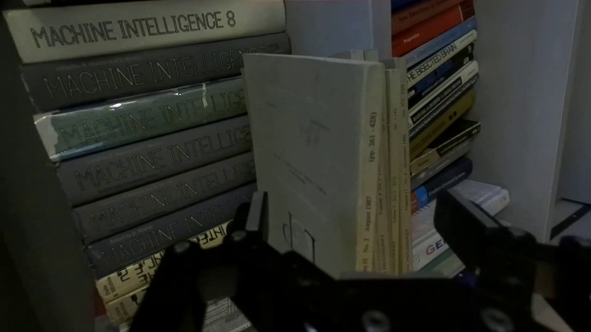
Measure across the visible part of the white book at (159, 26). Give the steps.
Physical size ≈ 24.8 cm
Endpoints: (12, 36), (285, 18)
Size in pixels = √((285 − 12)² + (36 − 18)²) = 274 px
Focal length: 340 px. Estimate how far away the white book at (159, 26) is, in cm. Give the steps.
Distance from the camera = focal length × physical size ÷ size in pixels = 340 × 24.8 ÷ 274 = 30.8 cm
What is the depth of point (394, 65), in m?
0.25
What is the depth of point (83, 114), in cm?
29.5
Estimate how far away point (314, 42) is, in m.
0.35
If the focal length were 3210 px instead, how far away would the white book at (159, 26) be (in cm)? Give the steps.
Distance from the camera = focal length × physical size ÷ size in pixels = 3210 × 24.8 ÷ 274 = 290.5 cm
